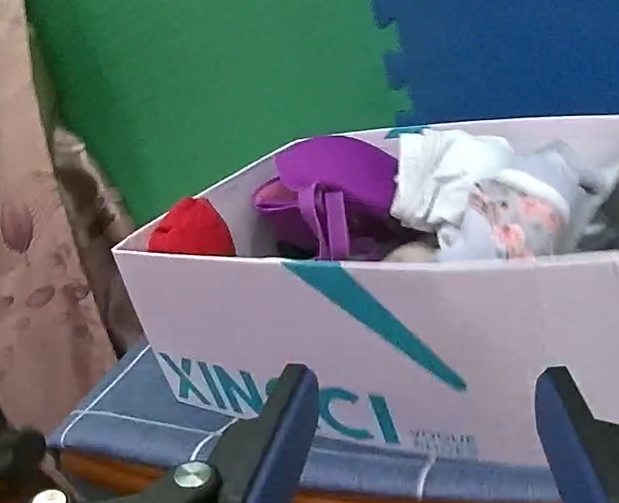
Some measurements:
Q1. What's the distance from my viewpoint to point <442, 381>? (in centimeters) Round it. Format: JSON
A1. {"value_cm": 20}

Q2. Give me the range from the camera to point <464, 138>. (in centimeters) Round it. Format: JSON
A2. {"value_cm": 30}

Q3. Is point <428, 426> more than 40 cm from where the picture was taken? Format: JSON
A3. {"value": false}

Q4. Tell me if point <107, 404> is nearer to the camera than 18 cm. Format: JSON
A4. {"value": false}

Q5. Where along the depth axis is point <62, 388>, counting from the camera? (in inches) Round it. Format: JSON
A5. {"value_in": 28}

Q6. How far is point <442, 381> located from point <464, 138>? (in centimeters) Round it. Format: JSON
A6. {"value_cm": 17}

